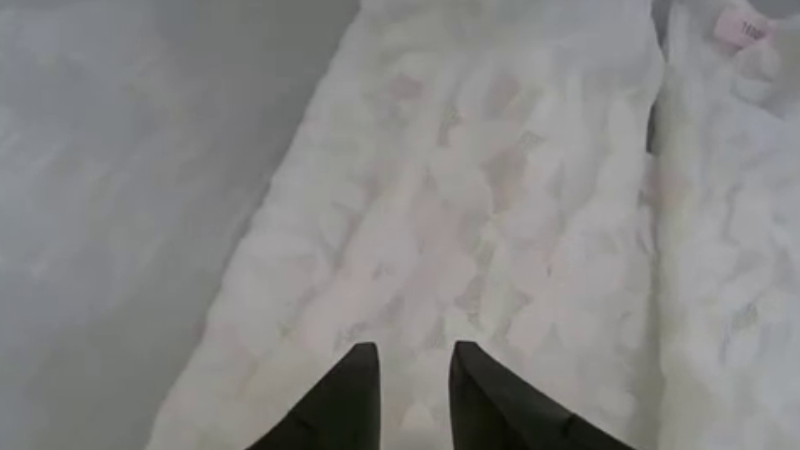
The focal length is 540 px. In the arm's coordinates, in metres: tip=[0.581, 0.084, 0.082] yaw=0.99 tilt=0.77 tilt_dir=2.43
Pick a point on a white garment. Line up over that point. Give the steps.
White garment: at (452, 222)
Spot straight below the gripper: (379, 407)
Gap right in the picture: about 0.023 m
Gap up in the picture: about 0.057 m
Picture right, in the arm's axes = (cos(yaw), sin(yaw)) = (cos(0.99), sin(0.99)) = (0.549, 0.836)
Picture up, in the arm's axes = (-sin(yaw), cos(yaw)) = (-0.836, 0.549)
Move = gap right * picture right + gap up * picture up = 0.023 * (0.549, 0.836) + 0.057 * (-0.836, 0.549) = (-0.035, 0.051) m
Goal = tip + move = (0.581, 0.084) + (-0.035, 0.051) = (0.546, 0.135) m
Length of the move = sqrt((-0.035)^2 + 0.051^2) = 0.062 m
Already lined up (within 0.02 m)? 0.062 >= 0.02, so no
